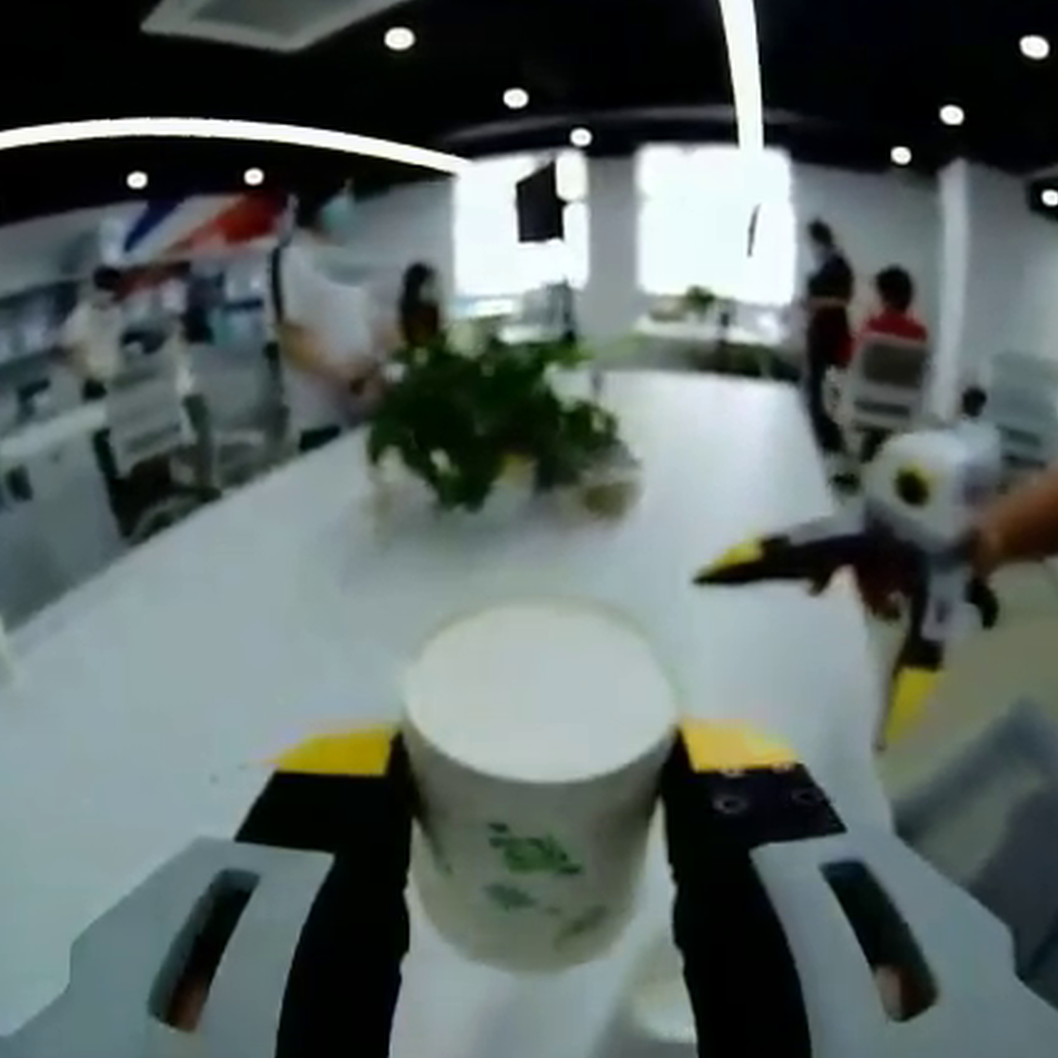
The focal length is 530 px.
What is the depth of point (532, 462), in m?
0.840
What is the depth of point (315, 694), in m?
0.521
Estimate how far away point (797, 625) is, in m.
0.586
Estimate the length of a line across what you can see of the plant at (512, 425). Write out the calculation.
True span ~ 38.1 cm
Endpoints: (373, 425), (615, 425)
Span in the image = 615 - 373 = 242 px
